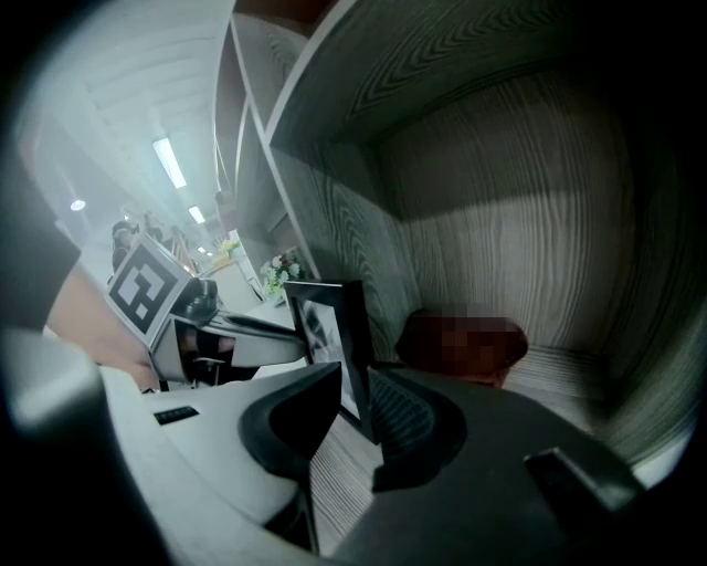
Input: Does the spot at pixel (243, 202) lie farther from the camera than the spot at pixel (372, 212)? True or false?
Output: True.
Input: More than 400 centimetres between the camera and the spot at pixel (248, 297)? True or false?
Output: False.
Input: Does the spot at pixel (224, 185) fall at a range of less than 20 centimetres from the camera? True or false?
Output: False.
Input: Q: distance between the spot at pixel (248, 297) and the spot at pixel (224, 185) in cm? No need to be exact. Say it as you would aloud.
Output: One hundred thirty-two centimetres.
Input: What's the depth to the spot at pixel (413, 248) in cm? No need to be exact. Say it as you would aloud.
Output: Twenty-one centimetres.
Input: Guess how far the spot at pixel (397, 281) is from the lens. (in cm) No need to be exact. Say it as you would aloud.
Output: Twenty centimetres.
